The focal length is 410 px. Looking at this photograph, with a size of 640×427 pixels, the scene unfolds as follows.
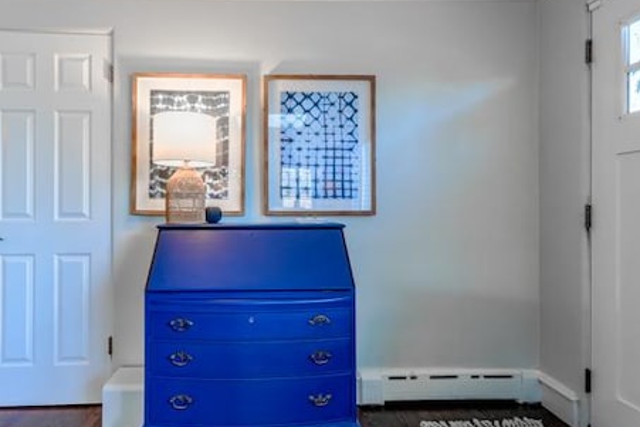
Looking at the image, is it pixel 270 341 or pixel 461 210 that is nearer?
pixel 270 341

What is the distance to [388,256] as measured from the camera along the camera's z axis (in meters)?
2.35

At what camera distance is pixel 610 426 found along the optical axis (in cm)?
204

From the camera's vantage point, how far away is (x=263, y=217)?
7.31 ft

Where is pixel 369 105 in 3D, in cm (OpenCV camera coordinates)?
(26, -59, 230)

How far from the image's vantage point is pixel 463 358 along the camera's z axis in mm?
2413

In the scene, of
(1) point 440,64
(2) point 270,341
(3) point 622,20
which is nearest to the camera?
(2) point 270,341

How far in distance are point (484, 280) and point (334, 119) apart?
3.98 ft

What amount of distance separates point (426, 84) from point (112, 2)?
5.80ft

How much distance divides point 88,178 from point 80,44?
731 mm

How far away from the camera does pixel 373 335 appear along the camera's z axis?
2336 millimetres

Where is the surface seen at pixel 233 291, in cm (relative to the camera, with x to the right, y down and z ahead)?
(-35, 31, 164)

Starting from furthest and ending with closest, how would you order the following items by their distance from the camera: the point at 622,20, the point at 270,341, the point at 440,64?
1. the point at 440,64
2. the point at 622,20
3. the point at 270,341

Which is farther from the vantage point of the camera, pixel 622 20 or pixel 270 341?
pixel 622 20

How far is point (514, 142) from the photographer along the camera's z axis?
2433 mm

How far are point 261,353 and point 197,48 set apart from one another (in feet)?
5.27

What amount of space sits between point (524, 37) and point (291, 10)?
4.28ft

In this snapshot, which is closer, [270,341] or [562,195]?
[270,341]

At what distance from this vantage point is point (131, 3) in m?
2.10

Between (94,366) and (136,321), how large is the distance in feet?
1.11

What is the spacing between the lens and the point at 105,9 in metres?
2.08

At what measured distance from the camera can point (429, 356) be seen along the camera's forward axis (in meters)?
2.39

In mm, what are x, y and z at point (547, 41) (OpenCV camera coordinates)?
(1204, -925, 2366)
